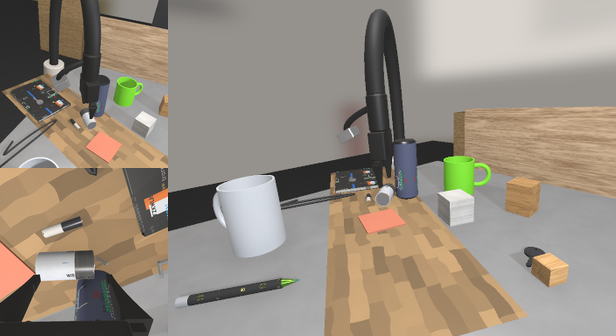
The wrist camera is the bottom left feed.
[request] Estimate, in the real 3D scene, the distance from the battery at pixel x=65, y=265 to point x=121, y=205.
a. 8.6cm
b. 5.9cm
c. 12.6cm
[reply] a. 8.6cm
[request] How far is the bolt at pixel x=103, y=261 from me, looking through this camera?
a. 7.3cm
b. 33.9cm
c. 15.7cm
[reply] c. 15.7cm
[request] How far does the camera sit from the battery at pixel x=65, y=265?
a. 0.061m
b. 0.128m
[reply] b. 0.128m
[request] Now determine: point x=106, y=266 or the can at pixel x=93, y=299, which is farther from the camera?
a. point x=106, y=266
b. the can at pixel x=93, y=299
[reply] a. point x=106, y=266
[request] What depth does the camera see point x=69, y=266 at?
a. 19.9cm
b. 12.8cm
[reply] b. 12.8cm
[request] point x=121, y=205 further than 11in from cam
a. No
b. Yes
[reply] a. No
